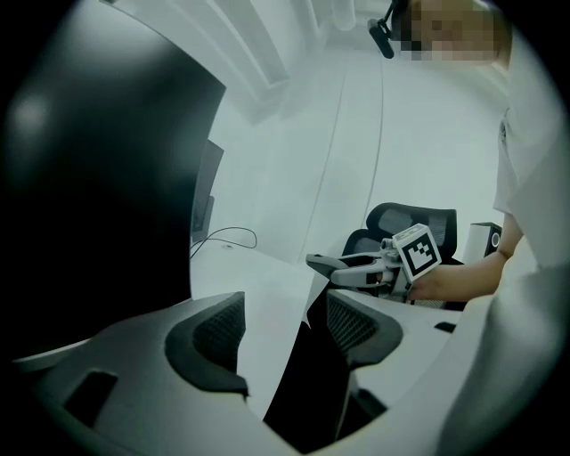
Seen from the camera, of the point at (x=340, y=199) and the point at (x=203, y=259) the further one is the point at (x=340, y=199).
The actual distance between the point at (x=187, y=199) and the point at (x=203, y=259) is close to 18.9 in.
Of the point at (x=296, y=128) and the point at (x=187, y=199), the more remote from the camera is the point at (x=296, y=128).
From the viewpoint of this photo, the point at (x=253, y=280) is 19.6 in away.
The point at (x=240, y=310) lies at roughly 3.1 in from the camera.
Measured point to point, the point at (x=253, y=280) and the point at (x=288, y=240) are 16.8 in apart.
